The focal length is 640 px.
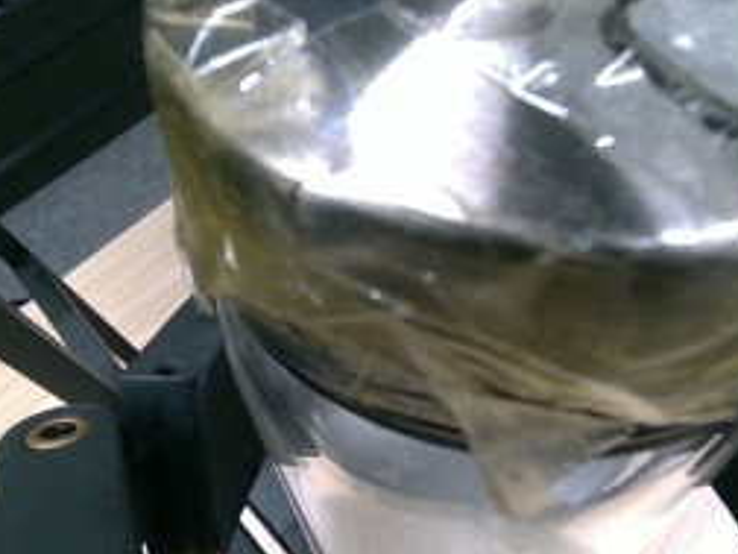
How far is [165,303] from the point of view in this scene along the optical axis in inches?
18.18

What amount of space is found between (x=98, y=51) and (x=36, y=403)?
26.4cm

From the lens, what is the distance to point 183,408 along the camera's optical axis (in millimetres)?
75

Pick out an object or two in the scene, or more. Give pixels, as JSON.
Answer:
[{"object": "film-wrapped jar", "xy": [557, 218]}]

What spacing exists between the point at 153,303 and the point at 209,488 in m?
0.409

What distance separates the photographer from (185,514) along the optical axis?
3.10 inches

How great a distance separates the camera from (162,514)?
79 millimetres

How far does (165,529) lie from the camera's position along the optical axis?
80mm

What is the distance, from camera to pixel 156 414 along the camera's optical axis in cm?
7.6

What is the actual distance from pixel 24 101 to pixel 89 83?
0.026 m

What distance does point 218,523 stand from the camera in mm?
80

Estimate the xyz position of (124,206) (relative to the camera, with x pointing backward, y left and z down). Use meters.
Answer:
(-1.353, 0.502, -0.145)

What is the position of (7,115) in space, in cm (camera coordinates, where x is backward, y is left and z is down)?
(-25.9, 14.1, -6.3)

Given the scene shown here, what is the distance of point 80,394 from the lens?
22.3 cm

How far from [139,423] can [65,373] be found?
0.153 meters
